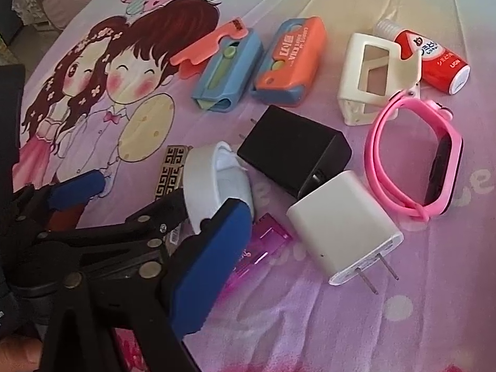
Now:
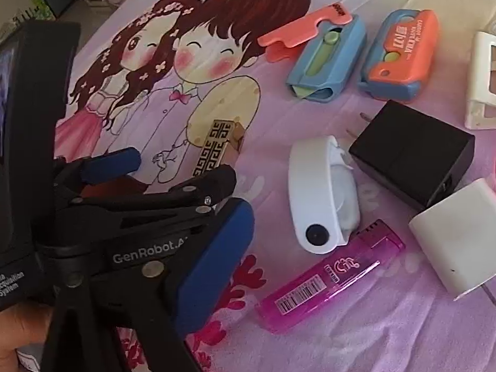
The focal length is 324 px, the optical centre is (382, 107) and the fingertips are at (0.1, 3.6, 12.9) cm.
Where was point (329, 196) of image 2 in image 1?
[215, 196]
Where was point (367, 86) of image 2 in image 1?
[257, 94]
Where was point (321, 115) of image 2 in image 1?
[222, 124]
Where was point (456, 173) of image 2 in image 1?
[329, 167]
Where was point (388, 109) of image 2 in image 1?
[268, 113]
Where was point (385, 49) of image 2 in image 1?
[273, 58]
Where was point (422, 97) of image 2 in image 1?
[307, 100]
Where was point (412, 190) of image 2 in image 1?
[288, 185]
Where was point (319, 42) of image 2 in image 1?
[220, 57]
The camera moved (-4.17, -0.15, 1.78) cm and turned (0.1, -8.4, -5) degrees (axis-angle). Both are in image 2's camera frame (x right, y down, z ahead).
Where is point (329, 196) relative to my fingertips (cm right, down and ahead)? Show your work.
Same point in image 1: (215, 196)
Lens distortion: too large to triangulate
Depth by eye ≈ 12.4 cm
Right of the camera = (x - centre x) · depth / focal length = (329 - 382) · 12.4 / 324 = -2.0 cm
Down from the camera = (y - centre y) · depth / focal length = (196 - 107) · 12.4 / 324 = 3.4 cm
Offset = (right, down, depth) - fingertips = (-2.0, 3.4, 12.4) - (0.1, 3.6, 12.9) = (-2.1, -0.2, -0.5) cm
Would the fingertips close on that exact spot? maybe
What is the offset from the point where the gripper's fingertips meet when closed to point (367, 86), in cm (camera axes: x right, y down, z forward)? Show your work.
Same point in image 1: (257, 94)
Lens distortion: too large to triangulate
Depth by eye ≈ 19.5 cm
Right of the camera = (x - centre x) · depth / focal length = (367 - 382) · 19.5 / 324 = -0.9 cm
Down from the camera = (y - centre y) · depth / focal length = (86 - 107) · 19.5 / 324 = -1.3 cm
Offset = (right, down, depth) - fingertips = (-0.9, -1.3, 19.5) - (0.1, 3.6, 12.9) = (-1.0, -4.9, 6.6) cm
Would the fingertips close on that exact spot? no
